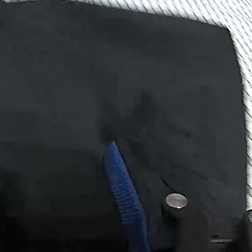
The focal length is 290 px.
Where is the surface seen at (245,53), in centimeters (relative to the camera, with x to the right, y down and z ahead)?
(12.0, -6.3, 26.2)

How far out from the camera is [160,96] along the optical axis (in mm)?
188

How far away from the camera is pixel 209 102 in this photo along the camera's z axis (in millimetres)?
200

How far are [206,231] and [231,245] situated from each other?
12 mm

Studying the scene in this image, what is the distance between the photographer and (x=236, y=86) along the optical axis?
0.719ft

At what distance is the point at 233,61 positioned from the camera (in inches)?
9.12

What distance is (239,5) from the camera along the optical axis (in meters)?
0.311

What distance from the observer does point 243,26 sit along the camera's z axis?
0.942ft

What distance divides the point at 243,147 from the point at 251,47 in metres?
0.126

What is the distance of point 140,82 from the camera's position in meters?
0.187

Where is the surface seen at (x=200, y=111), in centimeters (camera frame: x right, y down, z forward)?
(5.1, -0.8, 19.4)

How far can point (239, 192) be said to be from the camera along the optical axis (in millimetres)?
174

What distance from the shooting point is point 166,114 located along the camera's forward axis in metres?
0.183

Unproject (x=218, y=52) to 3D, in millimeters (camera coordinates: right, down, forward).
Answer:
(80, -56, 229)
